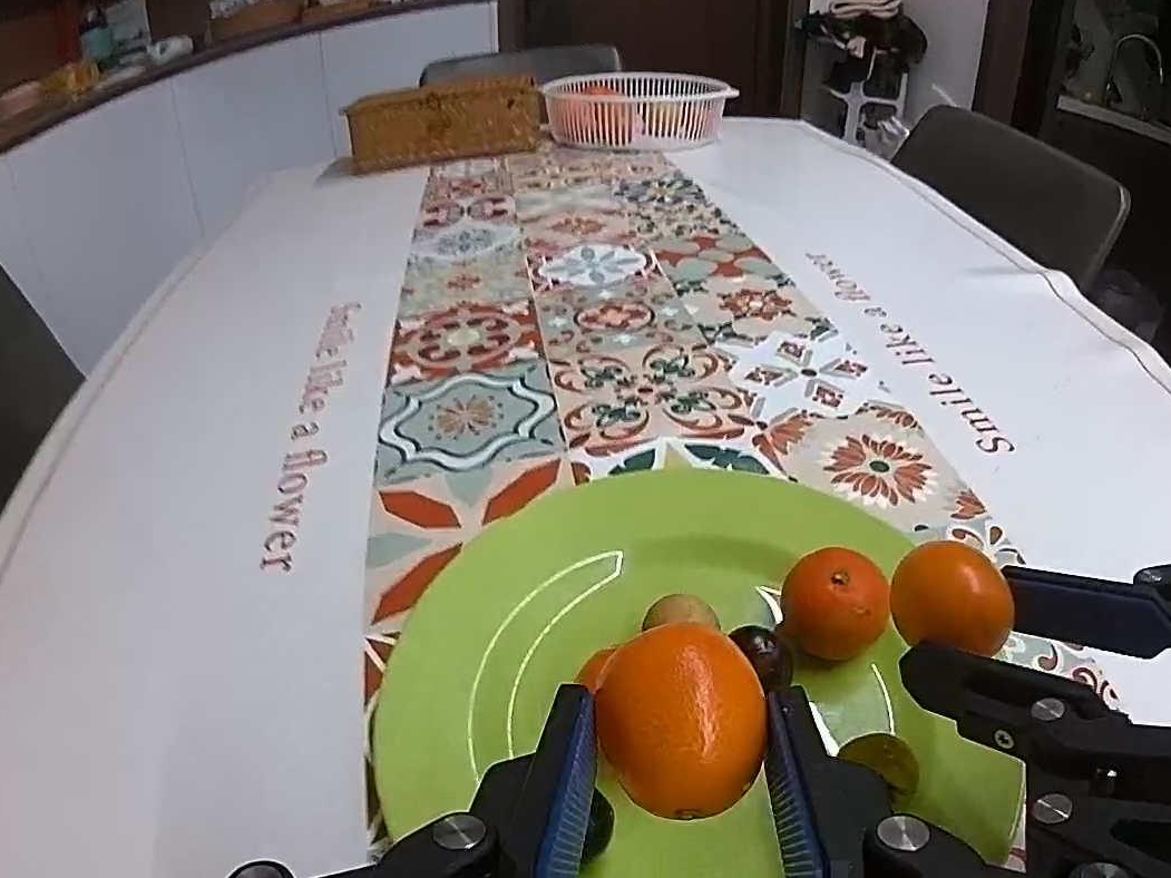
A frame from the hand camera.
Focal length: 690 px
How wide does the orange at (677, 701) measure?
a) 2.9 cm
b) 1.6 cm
a

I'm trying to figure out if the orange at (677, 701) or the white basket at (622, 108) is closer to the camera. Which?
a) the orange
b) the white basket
a

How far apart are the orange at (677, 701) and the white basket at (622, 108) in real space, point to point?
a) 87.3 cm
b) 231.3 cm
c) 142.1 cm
a

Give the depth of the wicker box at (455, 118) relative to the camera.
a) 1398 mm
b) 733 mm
b

